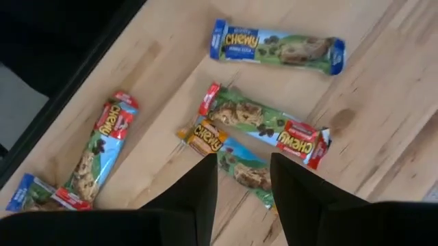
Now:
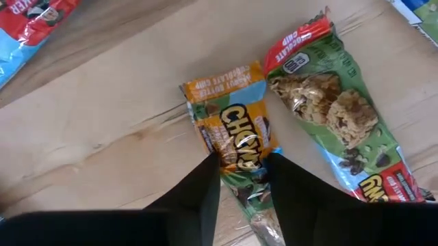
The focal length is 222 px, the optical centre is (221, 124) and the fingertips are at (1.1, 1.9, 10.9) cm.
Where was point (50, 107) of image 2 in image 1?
[132, 165]
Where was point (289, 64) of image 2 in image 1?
[212, 107]
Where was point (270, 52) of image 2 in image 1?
[201, 107]
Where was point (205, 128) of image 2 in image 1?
[191, 144]
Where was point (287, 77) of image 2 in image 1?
[213, 111]
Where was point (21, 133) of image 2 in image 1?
[124, 181]
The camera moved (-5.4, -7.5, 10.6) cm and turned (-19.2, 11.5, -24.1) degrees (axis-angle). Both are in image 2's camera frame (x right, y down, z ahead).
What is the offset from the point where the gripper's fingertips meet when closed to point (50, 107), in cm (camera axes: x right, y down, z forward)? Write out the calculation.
Match in image 1: (132, 165)
Lens distortion: small
Corrected for the turn = (132, 165) rotated by (19.2, -11.5, 24.1) degrees = (79, 36)
Disparity in y = 36 - 107 = -71 px
Pixels from centre = 36 - 124 = -88 px
Depth = (focal length * move down - pixels from centre * move ahead) / disparity = (222 * (-7.5) - (-88) * 10.6) / (-71) = (-1665 - (-932.8)) / (-71) = -732.2 / (-71) = 10.3 cm
Right of the camera = (x - centre x) * depth / focal length = (50 - 221) * 10.3 / 222 = -7.9 cm
Down from the camera = (y - centre y) * depth / focal length = (107 - 124) * 10.3 / 222 = -0.8 cm
Offset = (right, down, depth) - fingertips = (-7.9, -0.8, 10.3) - (1.1, 1.9, 10.9) = (-9.0, -2.7, -0.6) cm
Between the fingers? no
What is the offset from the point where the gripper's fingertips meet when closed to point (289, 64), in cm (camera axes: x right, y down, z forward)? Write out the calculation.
Match in image 1: (212, 107)
Lens distortion: small
Corrected for the turn = (212, 107) rotated by (19.2, -11.5, 24.1) degrees = (190, 15)
Disparity in x = 190 - 289 = -99 px
Pixels from centre = 190 - 221 = -31 px
Depth = (focal length * move right - pixels from centre * move ahead) / disparity = (222 * (-5.4) - (-31) * 10.6) / (-99) = (-1198.8 - (-328.6)) / (-99) = -870.2 / (-99) = 8.8 cm
Right of the camera = (x - centre x) * depth / focal length = (289 - 221) * 8.8 / 222 = 2.7 cm
Down from the camera = (y - centre y) * depth / focal length = (64 - 124) * 8.8 / 222 = -2.4 cm
Offset = (right, down, depth) - fingertips = (2.7, -2.4, 8.8) - (1.1, 1.9, 10.9) = (1.6, -4.3, -2.1) cm
Between the fingers? no
